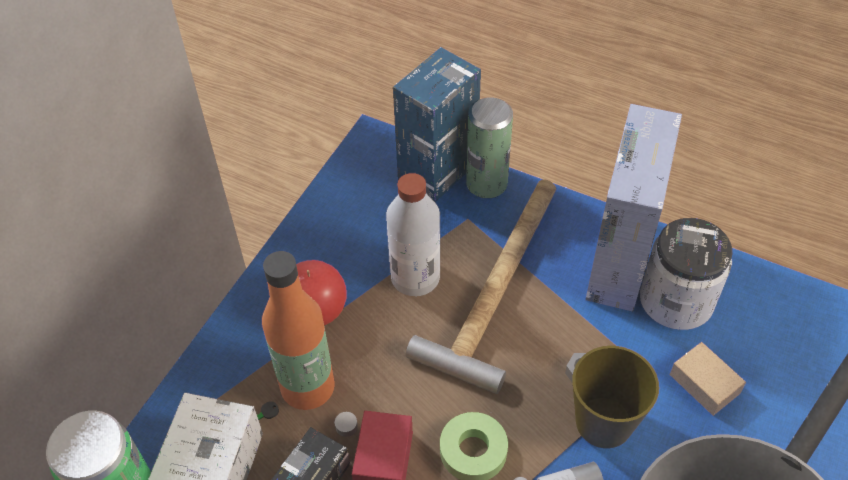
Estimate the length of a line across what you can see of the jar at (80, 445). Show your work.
True span ≈ 7.7 cm
Edge pixels: (47, 445), (135, 445)
Span in the image = 135 - 47 = 88 px
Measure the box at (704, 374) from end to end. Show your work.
True span ≈ 6.7 cm
Edge pixels: (684, 356), (731, 400)
Span in the image = √((731 - 684)² + (400 - 356)²) = 64 px
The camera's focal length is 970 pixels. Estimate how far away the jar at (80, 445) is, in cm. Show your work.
Depth = focal length · true span / span in the image = 970 · 7.7 / 88 = 84.9 cm
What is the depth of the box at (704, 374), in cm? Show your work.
Depth = focal length · true span / span in the image = 970 · 6.7 / 64 = 101.5 cm
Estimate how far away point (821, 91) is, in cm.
227.5
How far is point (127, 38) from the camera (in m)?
1.306
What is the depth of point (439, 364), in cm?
106.8
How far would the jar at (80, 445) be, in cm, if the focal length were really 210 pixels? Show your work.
Depth = focal length · true span / span in the image = 210 · 7.7 / 88 = 18.4 cm
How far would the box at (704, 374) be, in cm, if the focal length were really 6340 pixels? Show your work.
Depth = focal length · true span / span in the image = 6340 · 6.7 / 64 = 663.7 cm
